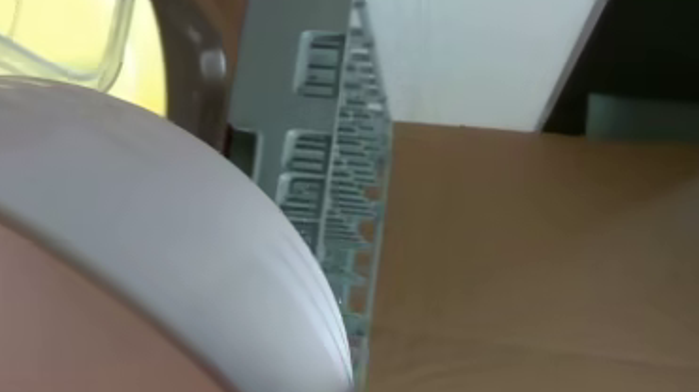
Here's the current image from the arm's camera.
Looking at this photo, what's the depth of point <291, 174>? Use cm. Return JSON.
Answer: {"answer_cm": 54.4}
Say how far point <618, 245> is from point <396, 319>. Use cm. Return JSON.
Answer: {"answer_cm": 42.7}
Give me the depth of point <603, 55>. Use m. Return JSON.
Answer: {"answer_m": 0.897}
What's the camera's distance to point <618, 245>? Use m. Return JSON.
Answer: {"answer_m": 1.112}
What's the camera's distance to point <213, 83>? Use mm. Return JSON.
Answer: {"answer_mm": 498}
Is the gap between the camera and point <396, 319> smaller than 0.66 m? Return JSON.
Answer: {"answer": false}
